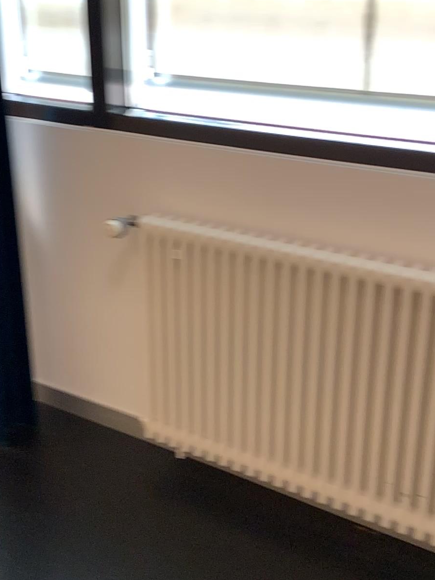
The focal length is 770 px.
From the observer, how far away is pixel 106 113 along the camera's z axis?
2283mm

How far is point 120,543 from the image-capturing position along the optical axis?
7.25 feet

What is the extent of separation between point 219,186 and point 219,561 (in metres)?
1.03

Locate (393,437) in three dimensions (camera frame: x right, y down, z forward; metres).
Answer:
(0.46, 0.39, 2.05)

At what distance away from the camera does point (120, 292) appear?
232cm

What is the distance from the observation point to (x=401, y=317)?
1910 millimetres

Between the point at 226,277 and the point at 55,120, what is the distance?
76 centimetres

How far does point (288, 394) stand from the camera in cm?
214

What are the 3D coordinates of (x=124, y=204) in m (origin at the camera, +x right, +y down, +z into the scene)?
(-0.28, -0.26, 2.30)

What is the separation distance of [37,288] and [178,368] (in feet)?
2.17

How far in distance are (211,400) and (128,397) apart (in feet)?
1.04

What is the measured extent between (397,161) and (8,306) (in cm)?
148

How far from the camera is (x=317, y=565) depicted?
2.15 m

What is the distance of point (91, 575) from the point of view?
2098 millimetres

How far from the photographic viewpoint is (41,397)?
285cm

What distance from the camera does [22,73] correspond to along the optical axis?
2.34 meters

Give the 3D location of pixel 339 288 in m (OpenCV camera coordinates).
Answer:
(0.31, 0.00, 1.96)
